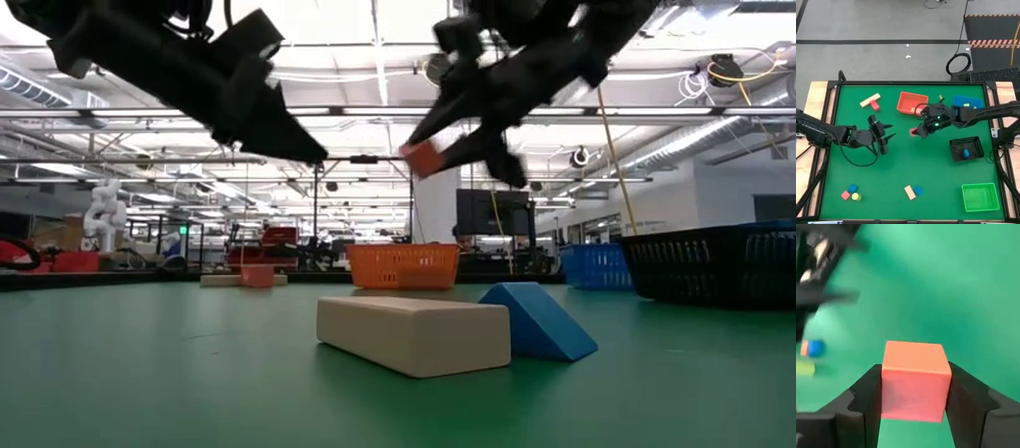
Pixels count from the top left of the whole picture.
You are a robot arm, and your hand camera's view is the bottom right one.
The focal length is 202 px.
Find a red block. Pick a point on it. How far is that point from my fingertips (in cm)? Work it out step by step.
Where the fingertips would meet: pixel (908, 371), depth ~ 10.9 cm
Red block: pixel (916, 381), depth ~ 8.6 cm
Forward = object depth - fingertip depth = 8.6 - 10.9 = -2.3 cm
Right of the fingertips ~ 0.1 cm
Down from the fingertips ~ 0.0 cm
Straight-line distance = sqrt(forward**2 + right**2 + down**2) = sqrt((-2.3)**2 + 0.1**2 + 0.0**2) = 2.3 cm
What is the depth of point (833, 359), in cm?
39.4
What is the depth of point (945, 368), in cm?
8.7
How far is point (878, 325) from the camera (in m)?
0.322
